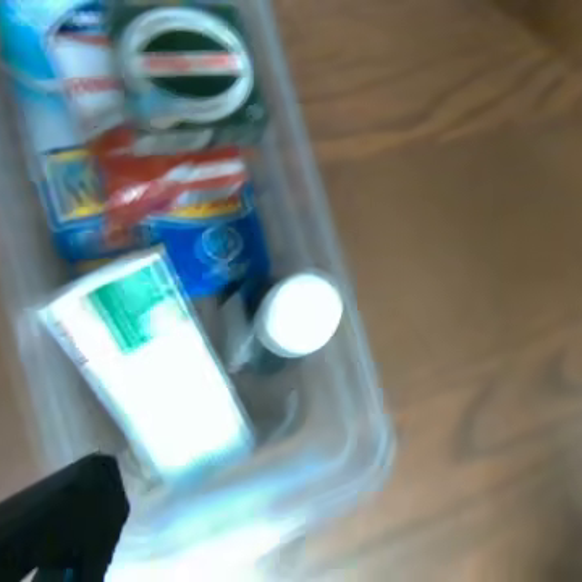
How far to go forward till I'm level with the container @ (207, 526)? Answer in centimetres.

~13.6 centimetres

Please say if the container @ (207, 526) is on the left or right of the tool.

left

